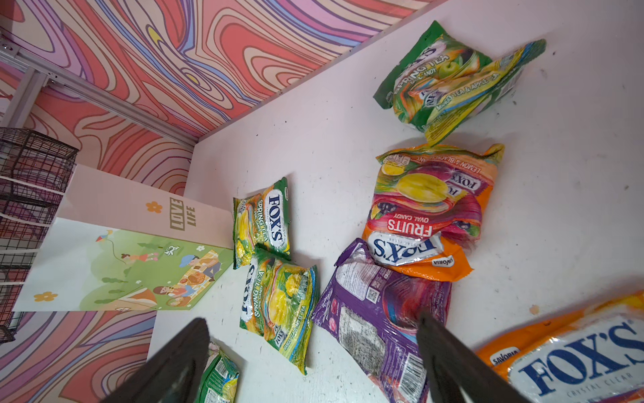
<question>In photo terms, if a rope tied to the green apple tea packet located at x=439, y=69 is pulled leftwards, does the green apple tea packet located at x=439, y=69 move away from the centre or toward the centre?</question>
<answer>Toward the centre</answer>
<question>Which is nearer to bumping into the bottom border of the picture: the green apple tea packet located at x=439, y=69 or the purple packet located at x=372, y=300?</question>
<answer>The purple packet</answer>
